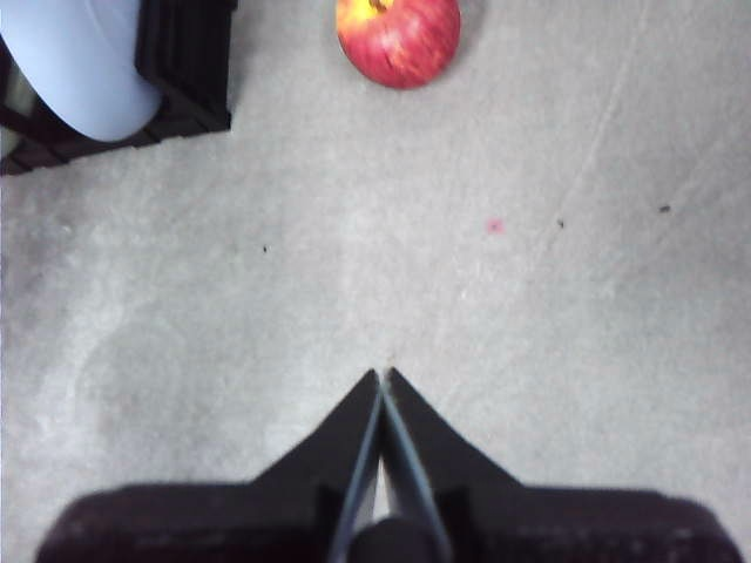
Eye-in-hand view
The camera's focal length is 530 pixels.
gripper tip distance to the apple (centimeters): 23
